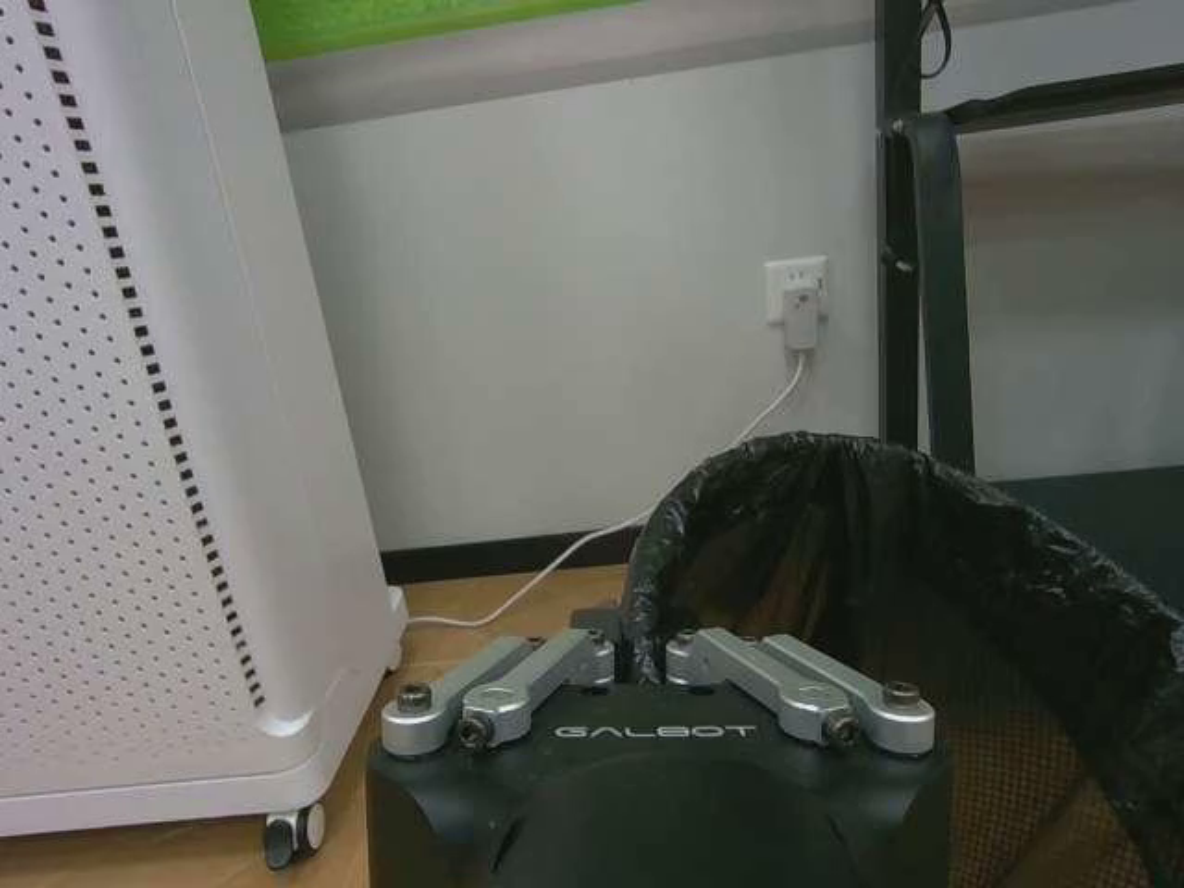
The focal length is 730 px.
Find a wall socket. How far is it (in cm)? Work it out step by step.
Position in the image: (787, 276)
Opposite edges: (767, 291), (826, 289)
Size in the image = √((826 − 767)² + (291 − 289)²) = 59 px
Real size ≈ 8.1 cm
Distance from the camera = focal length × real size ÷ size in the image = 730 × 8.1 ÷ 59 = 100.2 cm
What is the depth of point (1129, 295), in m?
1.01
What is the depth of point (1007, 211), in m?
0.98
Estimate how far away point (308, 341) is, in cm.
74.9
